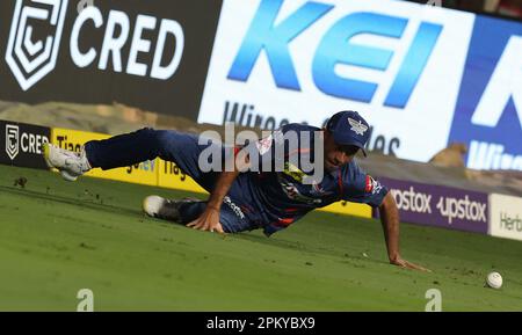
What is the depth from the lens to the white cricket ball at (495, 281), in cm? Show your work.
Opposite edges: (494, 271), (494, 288)
Physical size parallel to the image plane ≈ 15.1 cm
Size in the image = 288 − 271 = 17 px
Focal length ≈ 1410 px
Distance from the camera = focal length × physical size ÷ size in the image = 1410 × 15.1 ÷ 17 = 1252.4 cm
